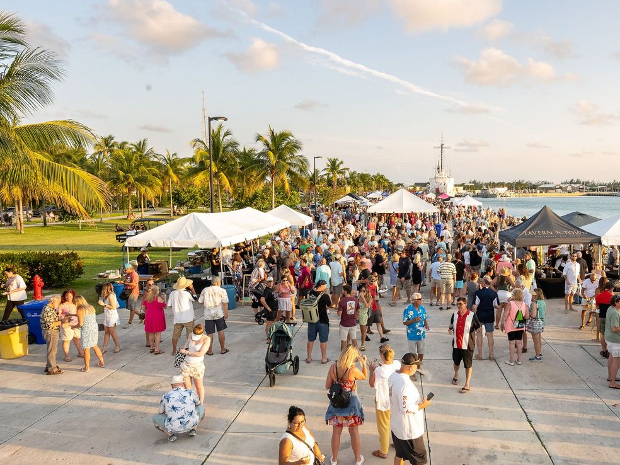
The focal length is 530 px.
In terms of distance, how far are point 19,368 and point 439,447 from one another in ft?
26.8

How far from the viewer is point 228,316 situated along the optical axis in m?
14.2

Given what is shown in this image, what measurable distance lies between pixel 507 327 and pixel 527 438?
2.95 meters

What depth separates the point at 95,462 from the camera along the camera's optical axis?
264 inches

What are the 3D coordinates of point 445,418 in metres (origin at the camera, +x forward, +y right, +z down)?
(7.08, 1.89, 2.58)

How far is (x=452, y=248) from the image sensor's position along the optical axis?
66.1 feet

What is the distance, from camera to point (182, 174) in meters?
60.8

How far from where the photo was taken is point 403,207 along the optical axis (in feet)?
73.9

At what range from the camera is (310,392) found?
8393 mm

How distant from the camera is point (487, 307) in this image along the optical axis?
9093 mm

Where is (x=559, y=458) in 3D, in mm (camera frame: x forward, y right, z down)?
(5734, 2917, 2658)

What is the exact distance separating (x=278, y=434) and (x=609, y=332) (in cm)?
539

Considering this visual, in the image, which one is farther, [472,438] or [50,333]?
[50,333]

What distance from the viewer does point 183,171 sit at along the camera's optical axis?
6171 centimetres

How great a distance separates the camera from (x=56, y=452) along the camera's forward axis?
7092 millimetres

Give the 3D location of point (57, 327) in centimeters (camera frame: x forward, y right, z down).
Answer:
(1022, -430, 168)

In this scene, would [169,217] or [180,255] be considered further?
[169,217]

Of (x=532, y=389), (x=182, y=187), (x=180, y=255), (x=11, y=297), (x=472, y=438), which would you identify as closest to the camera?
(x=472, y=438)

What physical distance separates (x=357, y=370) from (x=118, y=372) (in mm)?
5742

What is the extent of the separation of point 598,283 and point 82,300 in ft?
34.4

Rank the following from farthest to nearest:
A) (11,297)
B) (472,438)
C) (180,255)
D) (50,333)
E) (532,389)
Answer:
(180,255) → (11,297) → (50,333) → (532,389) → (472,438)

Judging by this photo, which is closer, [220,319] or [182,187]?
[220,319]

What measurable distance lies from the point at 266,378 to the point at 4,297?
12.0m
